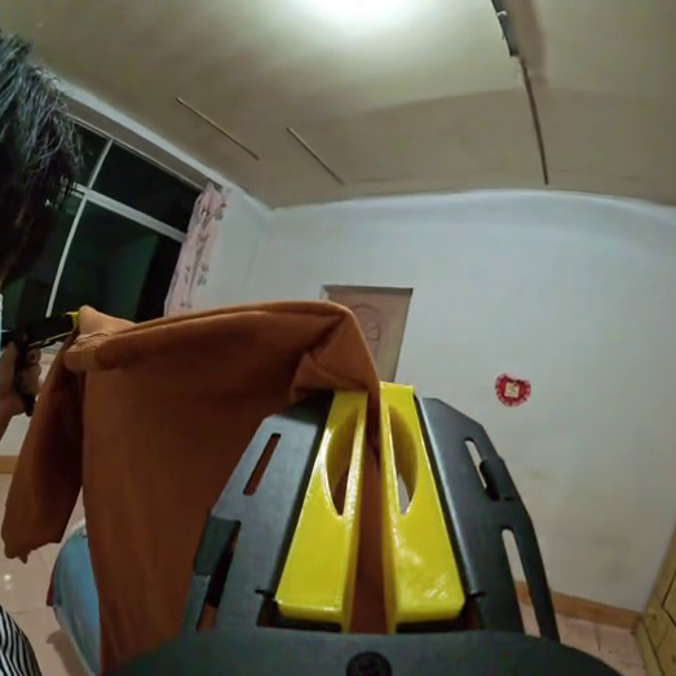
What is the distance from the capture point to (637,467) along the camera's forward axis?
224.8 centimetres

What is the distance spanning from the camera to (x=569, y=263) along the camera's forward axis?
3.021 meters

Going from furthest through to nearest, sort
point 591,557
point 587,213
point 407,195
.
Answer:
point 407,195 > point 587,213 > point 591,557

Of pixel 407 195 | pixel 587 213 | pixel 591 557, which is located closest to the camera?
pixel 591 557

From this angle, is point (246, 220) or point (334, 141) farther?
point (246, 220)

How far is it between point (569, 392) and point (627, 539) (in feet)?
4.600

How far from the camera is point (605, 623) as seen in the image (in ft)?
6.313

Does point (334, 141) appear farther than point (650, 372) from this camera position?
Yes

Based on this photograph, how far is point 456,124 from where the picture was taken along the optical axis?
9.632ft

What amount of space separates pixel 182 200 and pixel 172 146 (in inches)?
31.70

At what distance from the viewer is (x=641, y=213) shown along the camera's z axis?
273.0cm

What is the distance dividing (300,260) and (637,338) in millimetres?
3969

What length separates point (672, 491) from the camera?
2012 millimetres

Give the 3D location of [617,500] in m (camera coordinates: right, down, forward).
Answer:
(2.329, 1.281, 2.263)

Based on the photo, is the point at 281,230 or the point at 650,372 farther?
the point at 281,230

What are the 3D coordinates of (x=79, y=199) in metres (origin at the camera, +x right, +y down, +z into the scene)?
(-3.025, -1.710, 3.578)

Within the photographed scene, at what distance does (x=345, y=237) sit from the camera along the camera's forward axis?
4.521m

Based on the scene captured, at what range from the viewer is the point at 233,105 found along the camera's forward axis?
3.264m

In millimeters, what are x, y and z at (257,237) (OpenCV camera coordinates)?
(-1171, -1487, 5235)

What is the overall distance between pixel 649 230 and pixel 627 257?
0.413m

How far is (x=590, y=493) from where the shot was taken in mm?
2411

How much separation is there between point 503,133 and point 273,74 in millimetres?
2088

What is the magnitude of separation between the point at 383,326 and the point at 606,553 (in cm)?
315.8
